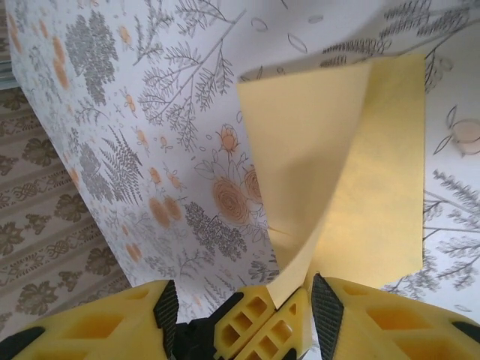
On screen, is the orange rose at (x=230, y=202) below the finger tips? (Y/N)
N.
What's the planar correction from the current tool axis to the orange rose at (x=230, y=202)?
It's 0.9 centimetres left and 4.3 centimetres down in the gripper's frame.
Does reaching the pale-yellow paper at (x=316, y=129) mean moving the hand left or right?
Right, judging by the image.
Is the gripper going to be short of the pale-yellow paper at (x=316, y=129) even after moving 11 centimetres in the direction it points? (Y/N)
N
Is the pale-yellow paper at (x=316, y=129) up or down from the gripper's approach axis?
Move the gripper up.
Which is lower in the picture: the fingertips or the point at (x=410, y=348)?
In the picture, the point at (x=410, y=348) appears lower than the fingertips.
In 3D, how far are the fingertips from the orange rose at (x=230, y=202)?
14.2 centimetres, roughly.
